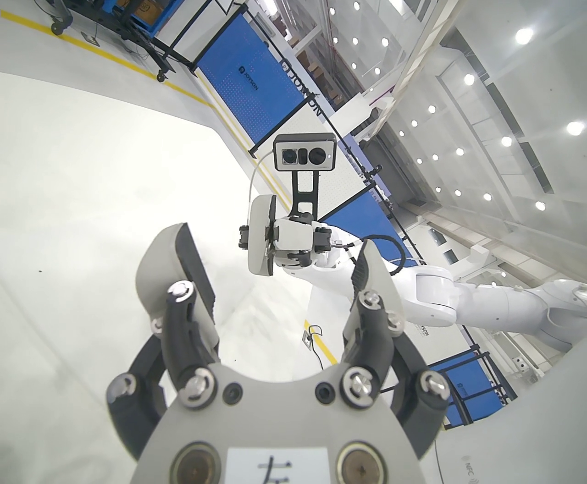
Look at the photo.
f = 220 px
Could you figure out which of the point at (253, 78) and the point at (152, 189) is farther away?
the point at (253, 78)
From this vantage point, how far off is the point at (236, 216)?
1.7 ft
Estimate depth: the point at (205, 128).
2.1 ft
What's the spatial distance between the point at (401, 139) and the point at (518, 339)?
18.8 ft
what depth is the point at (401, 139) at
21.3 ft
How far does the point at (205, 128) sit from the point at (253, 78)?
9.1 ft
